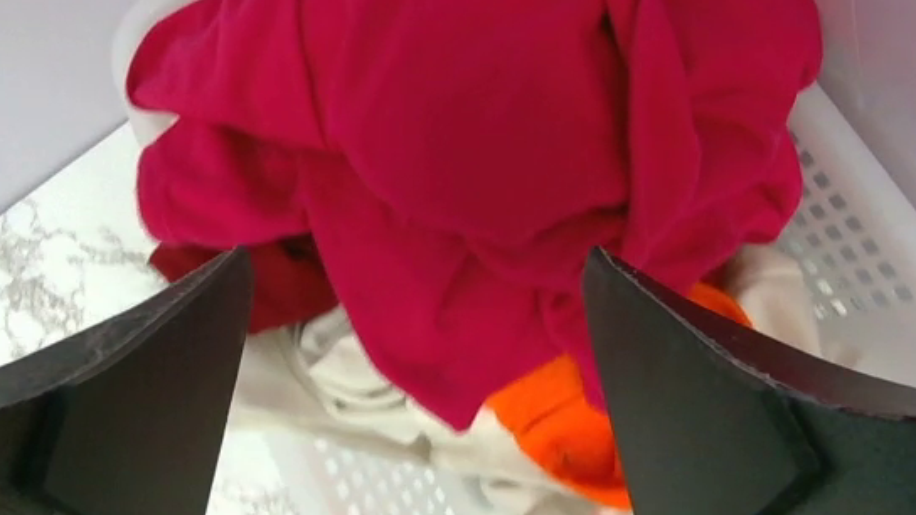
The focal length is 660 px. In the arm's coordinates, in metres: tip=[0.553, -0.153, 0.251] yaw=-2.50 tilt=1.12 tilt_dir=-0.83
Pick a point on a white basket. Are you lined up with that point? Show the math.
White basket: at (888, 285)
Going straight down, the gripper lands at: (464, 294)
Gap right in the image ≈ 0.166 m
Gap up in the image ≈ 0.005 m
Image right, in the arm's axes = (cos(yaw), sin(yaw)) = (cos(-2.50), sin(-2.50)) = (-0.801, -0.598)
Image up, in the arm's axes = (-sin(yaw), cos(yaw)) = (0.598, -0.801)
Move = gap right × image right + gap up × image up = 0.166 × (-0.801, -0.598) + 0.005 × (0.598, -0.801) = (-0.130, -0.103) m
Target = tip + move = (0.553, -0.153) + (-0.130, -0.103) = (0.423, -0.256) m
Distance to move = √((-0.130)² + (-0.103)²) = 0.166 m
Lined up (within 0.02 m)? 0.166 ≥ 0.02, so no
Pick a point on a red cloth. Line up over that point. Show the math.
Red cloth: at (416, 91)
Going straight down, the gripper lands at: (464, 294)
Gap right in the image ≈ -0.011 m
Gap up in the image ≈ 0.064 m
Image right, in the arm's axes = (cos(yaw), sin(yaw)) = (cos(-2.50), sin(-2.50)) = (-0.801, -0.598)
Image up, in the arm's axes = (-sin(yaw), cos(yaw)) = (0.598, -0.801)
Move = gap right × image right + gap up × image up = -0.011 × (-0.801, -0.598) + 0.064 × (0.598, -0.801) = (0.047, -0.045) m
Target = tip + move = (0.553, -0.153) + (0.047, -0.045) = (0.600, -0.198) m
Distance to move = √(0.047² + (-0.045)²) = 0.065 m
Lined up before moving (within 0.02 m)? 0.065 ≥ 0.02, so no
